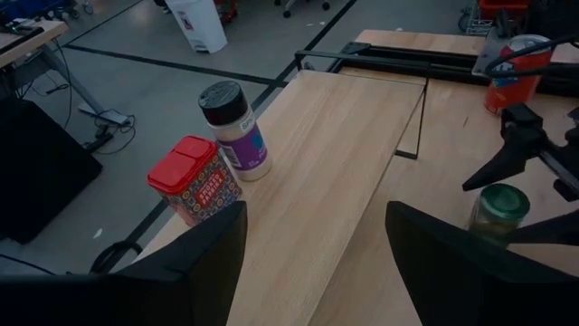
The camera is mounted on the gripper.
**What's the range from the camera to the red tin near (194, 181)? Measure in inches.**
10.8in.

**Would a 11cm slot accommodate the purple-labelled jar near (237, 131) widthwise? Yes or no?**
Yes.

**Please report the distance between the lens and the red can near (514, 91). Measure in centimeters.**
47.6cm.

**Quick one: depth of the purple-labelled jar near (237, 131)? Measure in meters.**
0.295m.

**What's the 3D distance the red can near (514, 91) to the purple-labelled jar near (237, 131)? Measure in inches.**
18.3in.

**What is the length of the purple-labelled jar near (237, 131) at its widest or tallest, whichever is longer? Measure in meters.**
0.116m.

